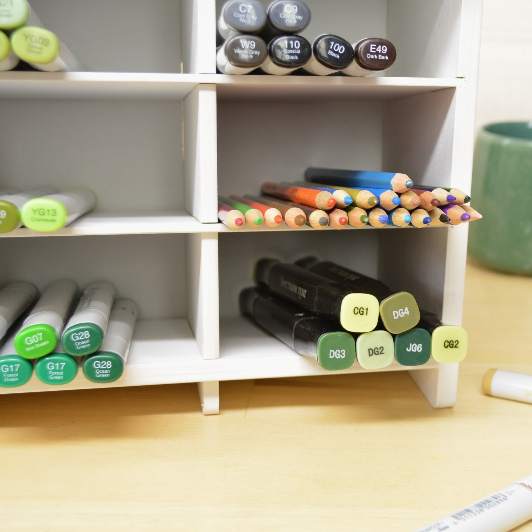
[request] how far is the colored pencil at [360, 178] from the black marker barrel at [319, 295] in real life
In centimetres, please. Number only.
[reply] 5.2
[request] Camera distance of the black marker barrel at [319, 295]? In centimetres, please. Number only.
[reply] 34.6
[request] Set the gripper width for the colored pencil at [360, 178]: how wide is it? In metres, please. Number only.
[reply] 0.007
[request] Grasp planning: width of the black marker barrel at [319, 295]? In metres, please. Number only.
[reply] 0.015
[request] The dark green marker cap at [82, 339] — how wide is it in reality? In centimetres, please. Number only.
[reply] 1.6
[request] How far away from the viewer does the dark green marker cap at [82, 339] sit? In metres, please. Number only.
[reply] 0.311
